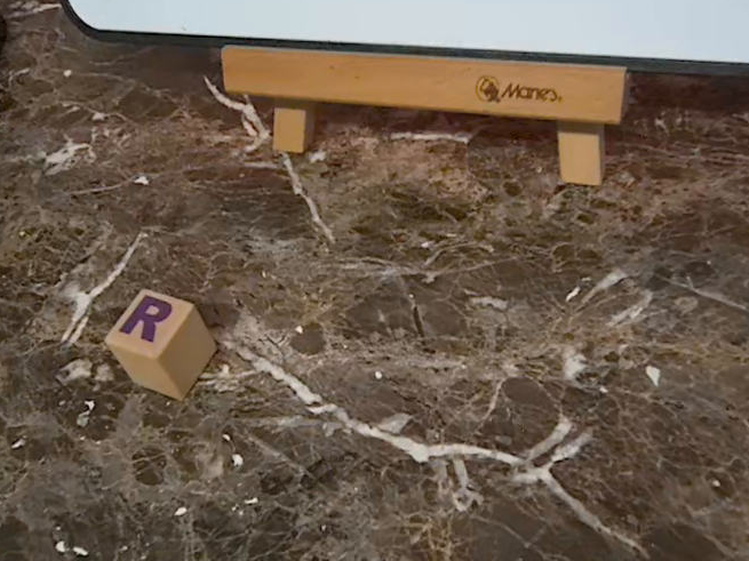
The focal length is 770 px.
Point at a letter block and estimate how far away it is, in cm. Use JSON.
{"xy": [166, 343], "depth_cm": 32.2}
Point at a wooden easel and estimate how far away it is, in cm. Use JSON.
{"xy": [578, 95], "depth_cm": 32.5}
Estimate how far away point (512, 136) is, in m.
0.395
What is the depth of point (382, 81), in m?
0.362
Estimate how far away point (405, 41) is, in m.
0.351
